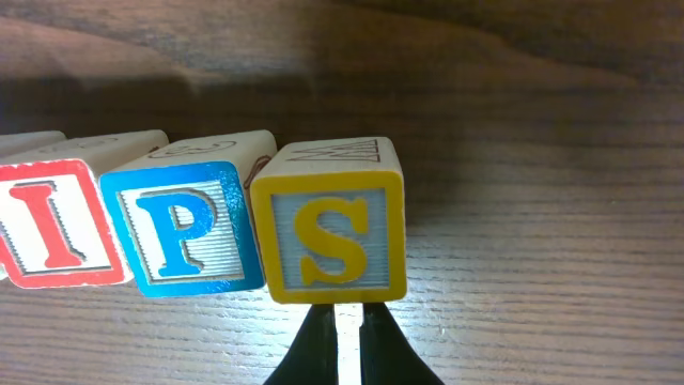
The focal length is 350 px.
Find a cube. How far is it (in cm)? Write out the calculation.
Location: (328, 185)
Edges: (256, 226), (403, 217)
Size in pixels = sqrt((403 - 256)**2 + (226 - 217)**2) = 147 px
Actual size ~ 2.9 cm
Distance from the camera = focal length * actual size / size in pixels = 350 * 2.9 / 147 = 6.9 cm
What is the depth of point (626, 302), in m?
0.104
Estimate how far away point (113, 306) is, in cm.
11.9
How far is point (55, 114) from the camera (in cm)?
9.6
